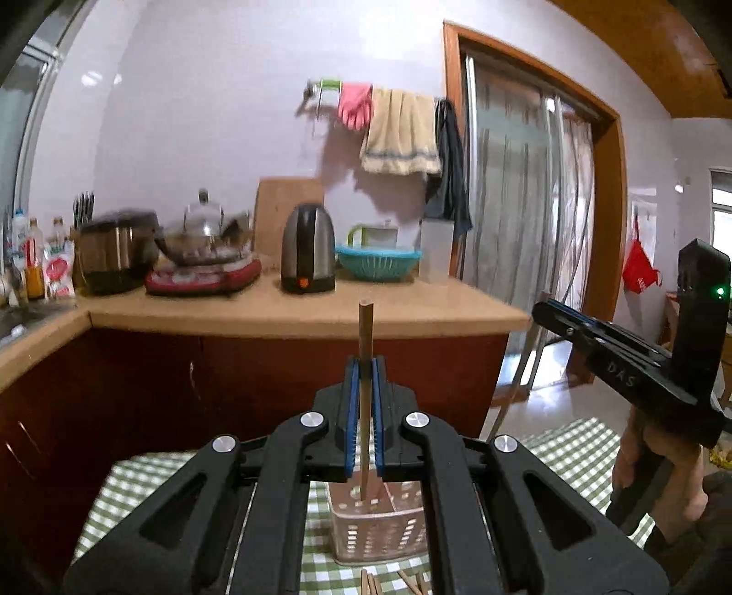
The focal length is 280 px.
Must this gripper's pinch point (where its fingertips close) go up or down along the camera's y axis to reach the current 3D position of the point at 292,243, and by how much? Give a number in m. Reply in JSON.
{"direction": "up", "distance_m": 0.160}

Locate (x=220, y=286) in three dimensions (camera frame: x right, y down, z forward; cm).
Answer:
(-35.6, -2.3, 62.7)

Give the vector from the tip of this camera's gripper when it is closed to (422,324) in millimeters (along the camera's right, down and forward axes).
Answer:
(118, 25, 450)

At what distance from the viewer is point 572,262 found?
1.596 metres

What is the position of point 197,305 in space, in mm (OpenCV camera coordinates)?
(-391, 24, 573)

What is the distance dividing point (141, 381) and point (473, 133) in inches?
63.51

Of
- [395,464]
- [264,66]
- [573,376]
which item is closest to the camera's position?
[395,464]

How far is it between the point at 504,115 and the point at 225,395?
1.894 metres

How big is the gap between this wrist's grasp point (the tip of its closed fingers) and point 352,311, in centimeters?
47.8

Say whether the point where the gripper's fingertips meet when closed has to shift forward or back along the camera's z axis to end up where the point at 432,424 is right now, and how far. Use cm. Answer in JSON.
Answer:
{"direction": "back", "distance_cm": 5.7}

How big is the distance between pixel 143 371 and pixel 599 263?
2538mm

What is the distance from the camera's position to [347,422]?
0.077 meters

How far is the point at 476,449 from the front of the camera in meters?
0.065

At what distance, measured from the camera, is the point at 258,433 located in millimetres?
610

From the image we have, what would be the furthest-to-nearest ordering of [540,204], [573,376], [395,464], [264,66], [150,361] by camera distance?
[573,376], [540,204], [264,66], [150,361], [395,464]

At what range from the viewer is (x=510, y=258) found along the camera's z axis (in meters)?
1.499

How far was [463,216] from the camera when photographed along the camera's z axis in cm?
105.5

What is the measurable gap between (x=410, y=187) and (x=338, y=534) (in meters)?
1.126

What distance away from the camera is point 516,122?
130.5 cm

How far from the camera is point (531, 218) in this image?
57.17 inches

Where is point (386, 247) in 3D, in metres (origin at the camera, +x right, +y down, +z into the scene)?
(0.069, -0.160, 0.931)

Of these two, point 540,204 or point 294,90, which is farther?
point 540,204

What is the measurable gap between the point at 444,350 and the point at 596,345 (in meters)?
0.515

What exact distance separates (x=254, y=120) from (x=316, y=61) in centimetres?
37.4

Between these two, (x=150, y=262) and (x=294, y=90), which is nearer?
(x=150, y=262)

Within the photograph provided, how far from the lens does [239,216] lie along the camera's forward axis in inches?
20.67
